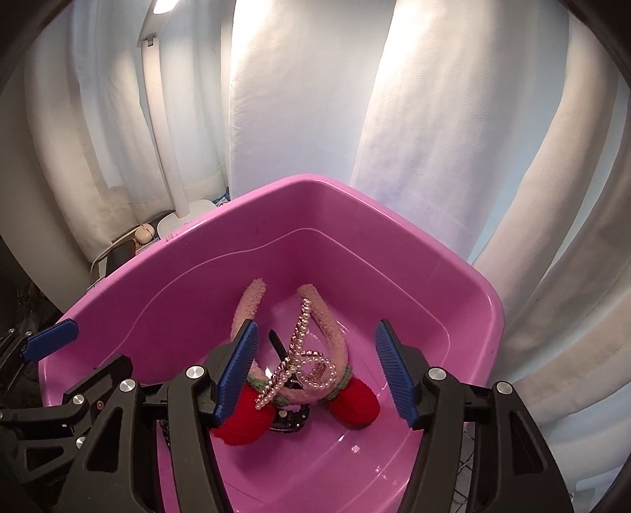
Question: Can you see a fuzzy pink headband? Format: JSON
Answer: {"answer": true}

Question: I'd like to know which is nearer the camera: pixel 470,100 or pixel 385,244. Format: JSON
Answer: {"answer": "pixel 470,100"}

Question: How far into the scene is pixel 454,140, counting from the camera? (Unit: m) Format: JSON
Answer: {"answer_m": 0.136}

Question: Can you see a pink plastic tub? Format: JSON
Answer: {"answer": true}

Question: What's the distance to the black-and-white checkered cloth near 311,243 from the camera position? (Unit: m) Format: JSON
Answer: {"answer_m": null}

